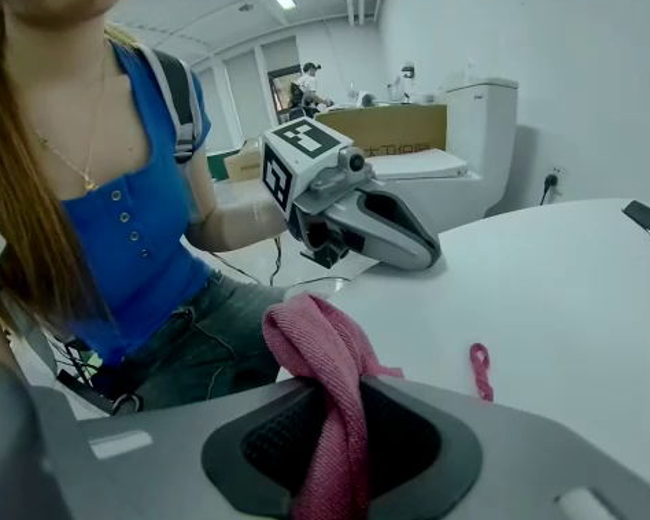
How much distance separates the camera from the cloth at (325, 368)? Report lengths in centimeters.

~9.2 centimeters

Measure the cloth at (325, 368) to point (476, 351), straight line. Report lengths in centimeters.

~9.7 centimeters

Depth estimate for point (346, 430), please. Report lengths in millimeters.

~84 millimeters

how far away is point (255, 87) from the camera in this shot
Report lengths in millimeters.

~3838 millimeters

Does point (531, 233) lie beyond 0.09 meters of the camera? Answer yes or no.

Yes

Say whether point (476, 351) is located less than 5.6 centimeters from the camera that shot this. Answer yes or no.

No

